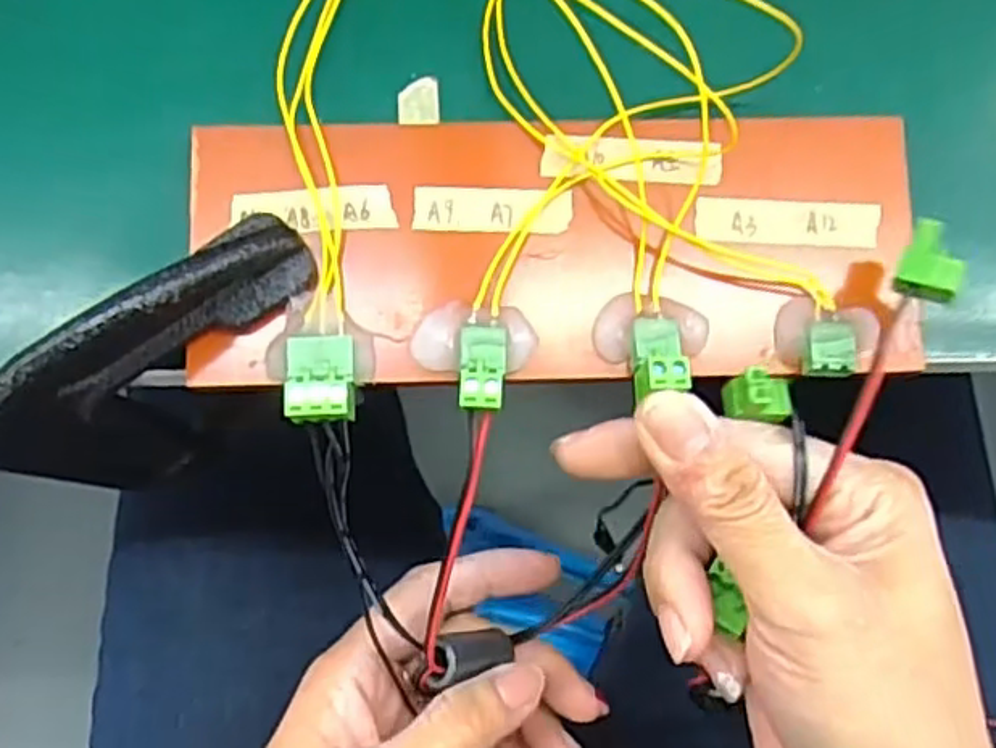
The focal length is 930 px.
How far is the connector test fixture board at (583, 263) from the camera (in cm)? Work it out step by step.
Opposite edges: (189, 244), (912, 230)
True size ~ 19.2 cm
Apparent size = sqrt((912 - 189)**2 + (244 - 230)**2) = 723 px
Depth = focal length * true size / apparent size = 930 * 19.2 / 723 = 24.7 cm
